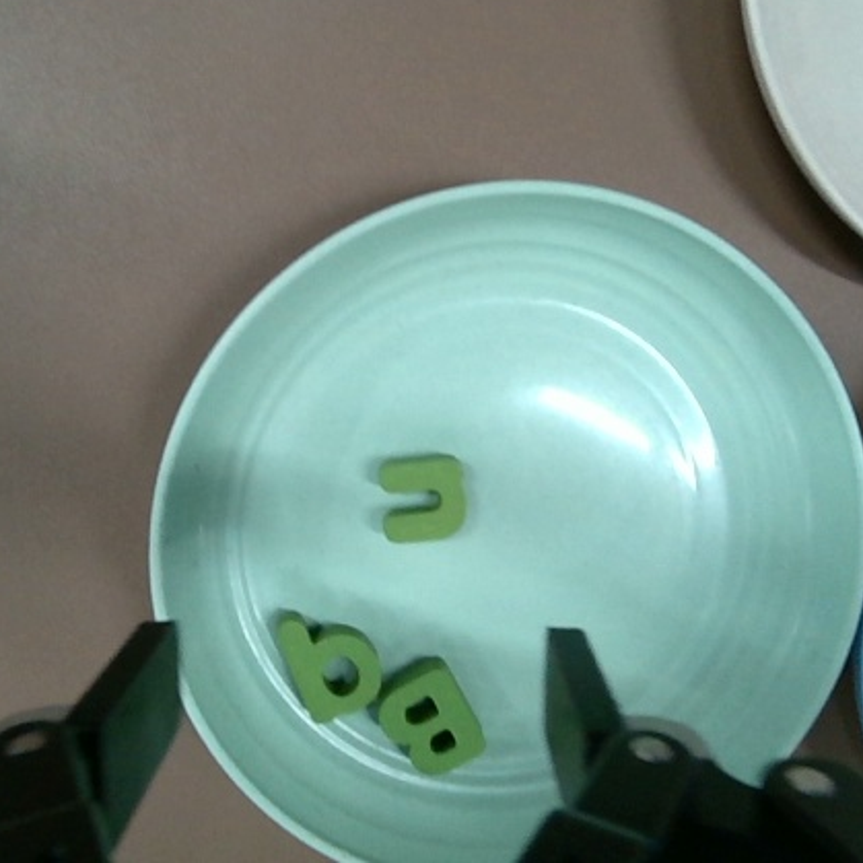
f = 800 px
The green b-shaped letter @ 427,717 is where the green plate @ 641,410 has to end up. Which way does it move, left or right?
left
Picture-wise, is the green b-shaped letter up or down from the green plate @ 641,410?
down
